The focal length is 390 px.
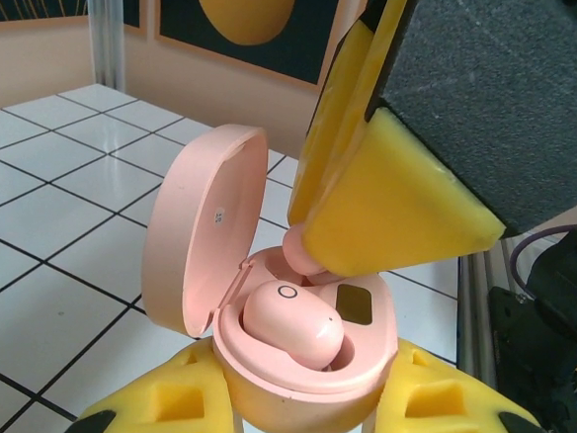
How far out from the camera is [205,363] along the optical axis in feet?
0.244

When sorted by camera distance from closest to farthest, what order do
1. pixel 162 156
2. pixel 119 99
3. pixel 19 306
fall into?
pixel 19 306 < pixel 162 156 < pixel 119 99

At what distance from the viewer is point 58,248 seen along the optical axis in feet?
1.266

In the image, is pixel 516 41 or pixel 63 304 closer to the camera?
pixel 516 41

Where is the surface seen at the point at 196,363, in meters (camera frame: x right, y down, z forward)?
(-0.018, 0.029, 0.075)

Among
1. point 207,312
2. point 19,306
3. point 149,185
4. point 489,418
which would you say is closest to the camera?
point 489,418

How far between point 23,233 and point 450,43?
0.444 metres

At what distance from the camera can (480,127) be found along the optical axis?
6.6 cm

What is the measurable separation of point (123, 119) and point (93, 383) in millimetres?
478

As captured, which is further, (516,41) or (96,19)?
(96,19)

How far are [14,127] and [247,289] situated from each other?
0.615 metres

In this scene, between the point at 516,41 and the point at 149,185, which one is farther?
the point at 149,185

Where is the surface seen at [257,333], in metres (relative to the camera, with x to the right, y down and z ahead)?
(-0.006, 0.023, 0.075)

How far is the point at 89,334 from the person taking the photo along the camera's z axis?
1.042ft

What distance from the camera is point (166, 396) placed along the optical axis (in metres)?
0.068

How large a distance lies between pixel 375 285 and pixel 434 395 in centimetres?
3.4

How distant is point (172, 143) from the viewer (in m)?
0.615

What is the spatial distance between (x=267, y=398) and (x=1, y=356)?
31.2 centimetres

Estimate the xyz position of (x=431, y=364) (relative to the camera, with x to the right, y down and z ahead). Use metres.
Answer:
(0.028, 0.029, 0.076)

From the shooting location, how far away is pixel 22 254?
0.370m

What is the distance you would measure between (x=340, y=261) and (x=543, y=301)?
340 mm

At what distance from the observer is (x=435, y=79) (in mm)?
64

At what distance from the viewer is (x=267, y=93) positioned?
0.697 m
